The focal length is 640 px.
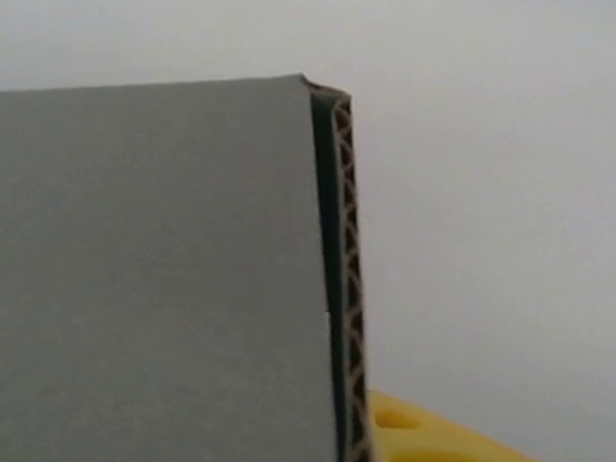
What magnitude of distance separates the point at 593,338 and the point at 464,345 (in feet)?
0.177

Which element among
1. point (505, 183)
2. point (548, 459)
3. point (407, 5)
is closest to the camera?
point (548, 459)

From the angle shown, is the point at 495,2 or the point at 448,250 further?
the point at 495,2

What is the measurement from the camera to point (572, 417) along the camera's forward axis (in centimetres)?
24.1

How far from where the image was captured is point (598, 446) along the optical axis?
0.776 ft

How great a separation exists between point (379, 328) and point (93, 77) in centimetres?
17.4

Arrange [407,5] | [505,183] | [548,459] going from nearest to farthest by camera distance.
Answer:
[548,459]
[505,183]
[407,5]

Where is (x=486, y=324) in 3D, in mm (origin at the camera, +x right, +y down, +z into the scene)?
(71, 37, 255)

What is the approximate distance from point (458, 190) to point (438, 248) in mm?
32

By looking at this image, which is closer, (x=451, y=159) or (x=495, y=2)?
(x=451, y=159)

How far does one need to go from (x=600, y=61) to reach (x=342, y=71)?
0.142m

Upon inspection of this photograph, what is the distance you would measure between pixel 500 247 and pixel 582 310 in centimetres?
4.1

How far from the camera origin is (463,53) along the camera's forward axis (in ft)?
1.069

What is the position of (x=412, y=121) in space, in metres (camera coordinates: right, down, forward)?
(0.050, -0.052, 0.301)

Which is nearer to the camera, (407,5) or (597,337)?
(597,337)

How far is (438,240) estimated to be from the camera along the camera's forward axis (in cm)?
27.1

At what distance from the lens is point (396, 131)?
0.972 feet

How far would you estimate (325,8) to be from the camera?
331 mm

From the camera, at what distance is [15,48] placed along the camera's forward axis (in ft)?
0.976

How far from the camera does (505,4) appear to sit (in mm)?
348

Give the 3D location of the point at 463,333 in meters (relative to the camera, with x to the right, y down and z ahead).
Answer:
(0.061, 0.040, 0.252)

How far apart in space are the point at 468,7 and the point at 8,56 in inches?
9.36

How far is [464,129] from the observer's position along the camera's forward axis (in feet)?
0.988
